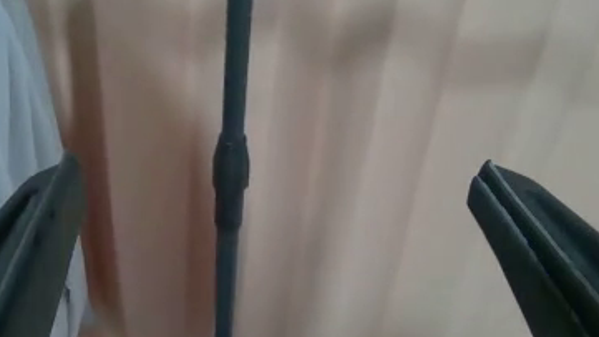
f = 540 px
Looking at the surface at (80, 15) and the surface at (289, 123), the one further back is the surface at (289, 123).
